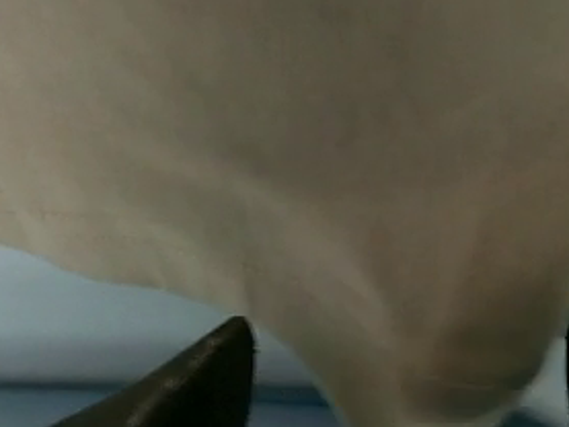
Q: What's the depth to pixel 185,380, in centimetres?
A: approx. 11.0 cm
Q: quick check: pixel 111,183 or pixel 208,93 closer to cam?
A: pixel 208,93
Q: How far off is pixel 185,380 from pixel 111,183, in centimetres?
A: approx. 5.3 cm
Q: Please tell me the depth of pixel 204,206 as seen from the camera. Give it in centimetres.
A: approx. 14.6 cm
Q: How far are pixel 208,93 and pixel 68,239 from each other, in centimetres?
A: approx. 6.2 cm
